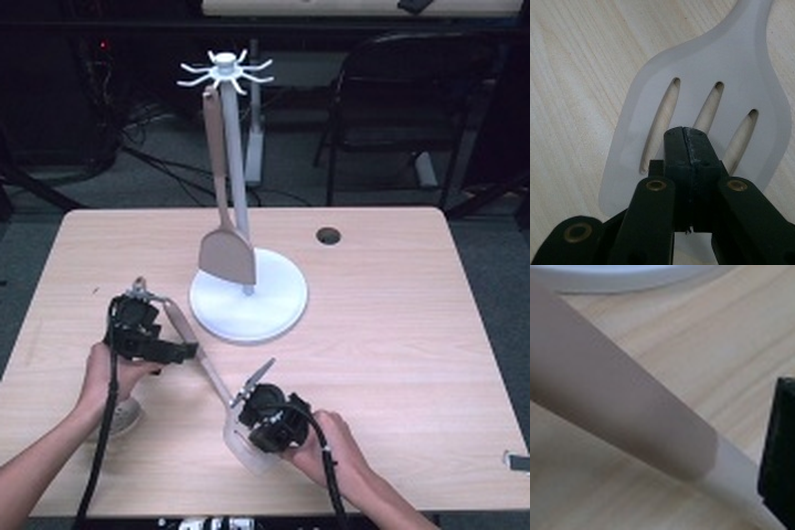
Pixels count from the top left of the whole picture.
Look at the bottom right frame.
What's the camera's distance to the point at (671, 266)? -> The z-distance from the camera to the point at (671, 266) is 18.0 cm.
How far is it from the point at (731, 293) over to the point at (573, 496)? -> The point at (731, 293) and the point at (573, 496) are 9.3 cm apart.
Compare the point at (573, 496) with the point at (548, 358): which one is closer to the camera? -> Weighing the point at (573, 496) against the point at (548, 358) for camera distance, the nearer is the point at (548, 358).
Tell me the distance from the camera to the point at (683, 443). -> Measured from the camera, the point at (683, 443) is 12.0 cm away.
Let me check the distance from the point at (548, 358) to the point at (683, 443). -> Measured point to point, the point at (548, 358) and the point at (683, 443) are 4.1 cm apart.
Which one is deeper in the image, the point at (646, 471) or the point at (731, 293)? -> Out of the point at (731, 293) and the point at (646, 471), the one further from the camera is the point at (731, 293).
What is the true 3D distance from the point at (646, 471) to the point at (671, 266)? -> The distance from the point at (646, 471) to the point at (671, 266) is 6.6 cm.
